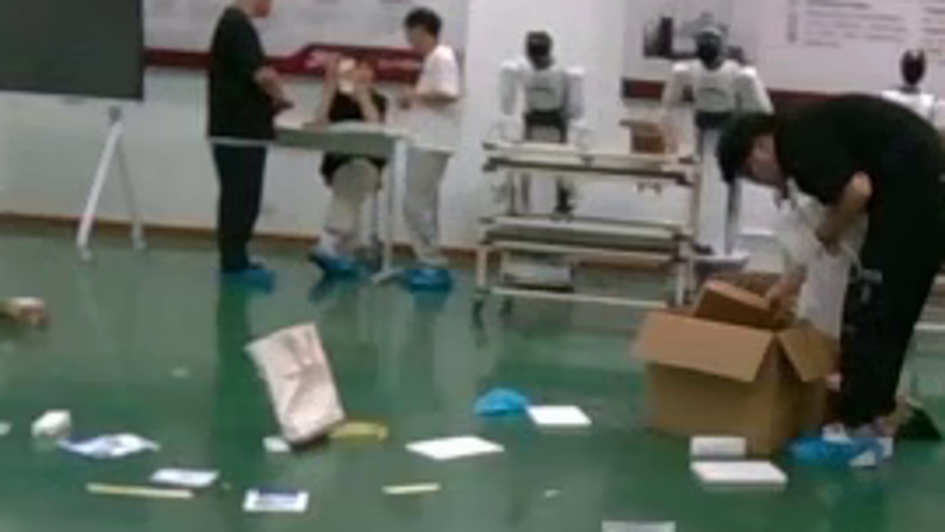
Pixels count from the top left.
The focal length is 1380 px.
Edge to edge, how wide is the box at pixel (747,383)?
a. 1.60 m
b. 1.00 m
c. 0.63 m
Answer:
c. 0.63 m
